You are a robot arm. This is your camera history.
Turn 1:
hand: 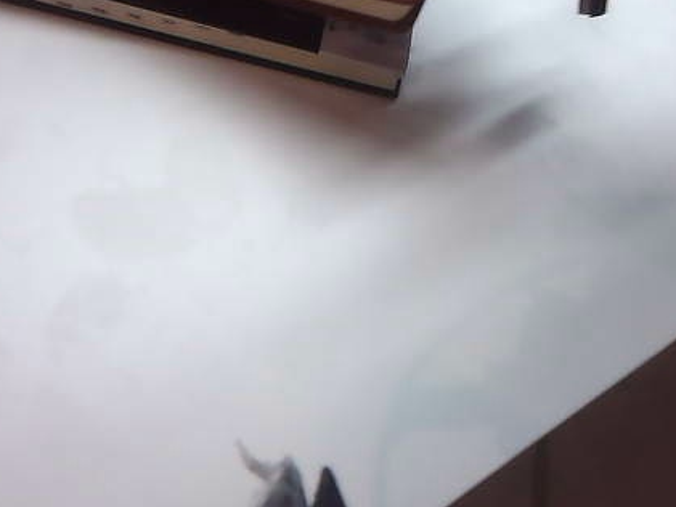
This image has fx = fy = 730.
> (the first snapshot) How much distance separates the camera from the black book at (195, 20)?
~0.398 metres
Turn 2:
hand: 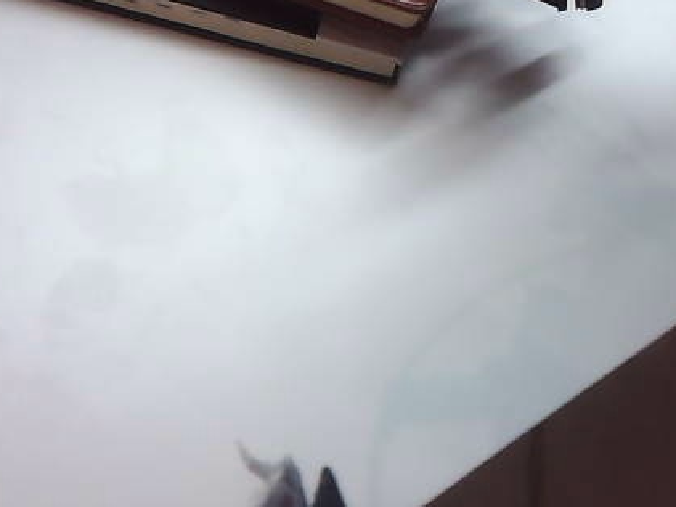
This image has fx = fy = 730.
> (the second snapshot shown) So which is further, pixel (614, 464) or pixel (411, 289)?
pixel (614, 464)
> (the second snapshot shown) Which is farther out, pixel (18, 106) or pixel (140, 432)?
pixel (18, 106)
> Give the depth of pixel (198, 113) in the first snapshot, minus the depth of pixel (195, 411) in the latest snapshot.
0.073 metres
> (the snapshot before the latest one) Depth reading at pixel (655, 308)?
~0.396 metres
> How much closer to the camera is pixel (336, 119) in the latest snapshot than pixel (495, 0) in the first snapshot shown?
0.077 metres
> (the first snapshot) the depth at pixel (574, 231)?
~0.409 metres
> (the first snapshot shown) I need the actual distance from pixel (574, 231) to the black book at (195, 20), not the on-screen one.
~0.243 metres
